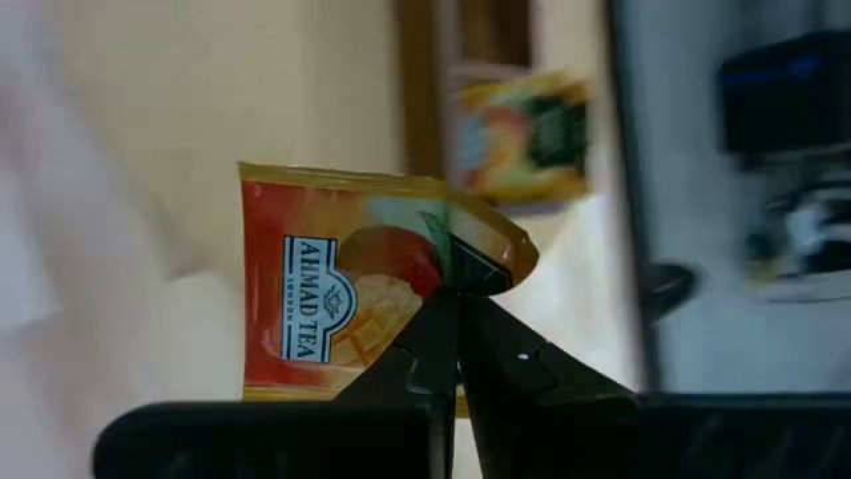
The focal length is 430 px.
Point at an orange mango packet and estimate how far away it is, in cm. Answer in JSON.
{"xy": [362, 238], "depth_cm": 10.1}
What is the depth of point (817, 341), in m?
2.871
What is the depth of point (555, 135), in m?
0.233
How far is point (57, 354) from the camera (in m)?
0.181
